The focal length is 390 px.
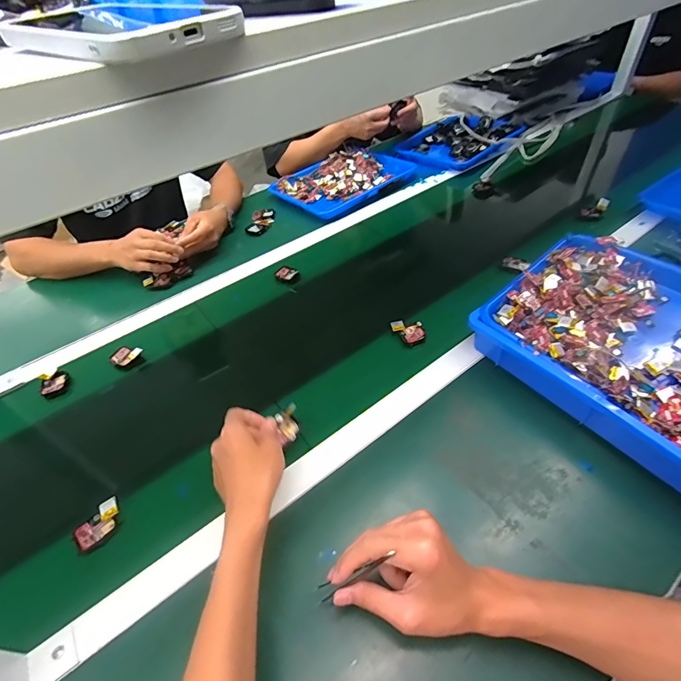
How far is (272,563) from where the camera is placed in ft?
1.32

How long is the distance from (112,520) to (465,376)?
1.588ft

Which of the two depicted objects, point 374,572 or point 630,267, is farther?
point 630,267

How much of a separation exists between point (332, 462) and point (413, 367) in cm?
22.3

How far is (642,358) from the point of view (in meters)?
0.49

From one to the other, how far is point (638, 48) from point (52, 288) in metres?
1.81

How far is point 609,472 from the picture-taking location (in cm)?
44.8

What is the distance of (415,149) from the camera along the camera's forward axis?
1.08 meters

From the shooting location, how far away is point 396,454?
479 millimetres

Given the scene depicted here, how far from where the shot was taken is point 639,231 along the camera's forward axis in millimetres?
788

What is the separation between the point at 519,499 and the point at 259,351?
75.7 cm

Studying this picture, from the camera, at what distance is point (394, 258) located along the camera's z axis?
140.2cm

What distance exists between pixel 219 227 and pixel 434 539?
74.4 centimetres

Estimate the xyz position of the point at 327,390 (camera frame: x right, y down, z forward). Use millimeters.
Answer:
(-22, 85, 654)

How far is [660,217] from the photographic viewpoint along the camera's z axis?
0.76 metres

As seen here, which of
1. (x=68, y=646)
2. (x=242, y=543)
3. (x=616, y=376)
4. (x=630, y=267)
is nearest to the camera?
(x=242, y=543)

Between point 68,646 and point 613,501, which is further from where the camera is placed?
point 613,501

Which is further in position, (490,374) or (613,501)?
(490,374)

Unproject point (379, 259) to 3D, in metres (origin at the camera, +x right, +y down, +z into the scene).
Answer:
(0.137, -0.285, 1.359)

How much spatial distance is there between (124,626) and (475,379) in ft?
1.63

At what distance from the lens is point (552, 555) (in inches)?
15.37

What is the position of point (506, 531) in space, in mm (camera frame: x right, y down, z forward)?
(177, 203, 411)

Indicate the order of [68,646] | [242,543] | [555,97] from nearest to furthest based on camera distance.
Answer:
[242,543], [68,646], [555,97]
